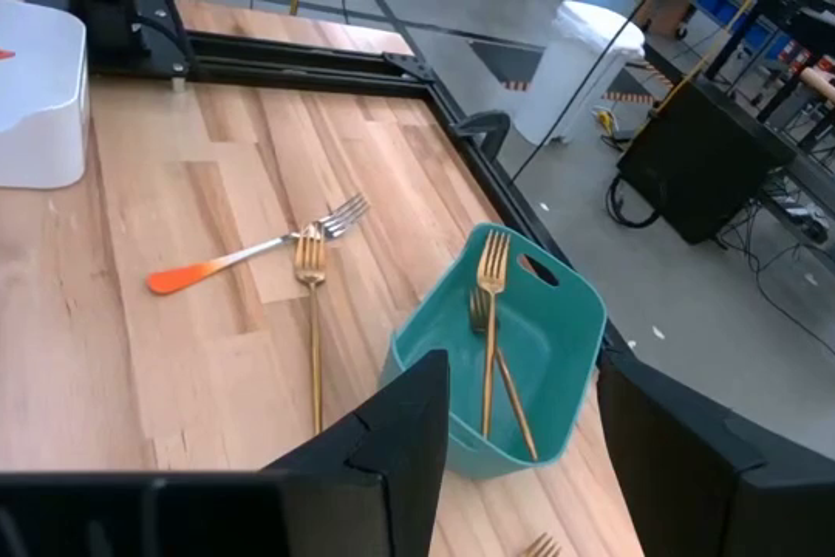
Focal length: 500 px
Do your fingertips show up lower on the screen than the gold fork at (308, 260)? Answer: yes
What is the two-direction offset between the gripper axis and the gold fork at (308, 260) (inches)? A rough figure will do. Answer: left: 7 inches, down: 3 inches
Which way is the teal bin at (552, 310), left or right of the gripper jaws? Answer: right
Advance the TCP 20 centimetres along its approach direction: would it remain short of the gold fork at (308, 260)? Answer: yes
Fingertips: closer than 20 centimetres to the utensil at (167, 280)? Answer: no
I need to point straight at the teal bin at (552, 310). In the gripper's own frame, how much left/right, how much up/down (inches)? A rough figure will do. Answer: right: 2 inches, down: 6 inches
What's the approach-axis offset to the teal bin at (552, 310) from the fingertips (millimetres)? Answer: 354 millimetres
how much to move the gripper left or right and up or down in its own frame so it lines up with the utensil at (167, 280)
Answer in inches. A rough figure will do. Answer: left: 10 inches, down: 3 inches
